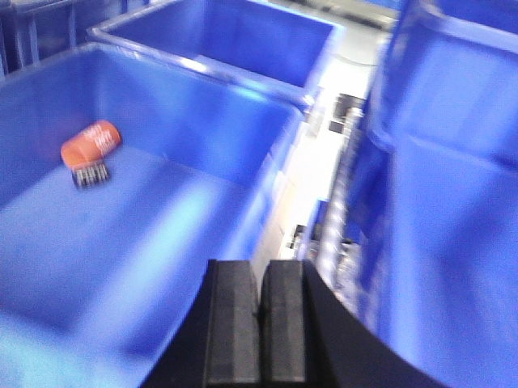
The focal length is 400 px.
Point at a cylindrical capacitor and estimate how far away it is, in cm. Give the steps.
Pixel: (91, 143)
Opposite edges: (81, 132), (99, 159)
Size in pixels = sqrt((99 - 81)^2 + (159 - 132)^2) = 32 px
Actual size ≈ 4.5 cm
Depth = focal length * actual size / size in pixels = 400 * 4.5 / 32 = 56.2 cm
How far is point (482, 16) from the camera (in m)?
0.755
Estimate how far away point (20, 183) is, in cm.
49.0
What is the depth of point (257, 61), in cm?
97.8
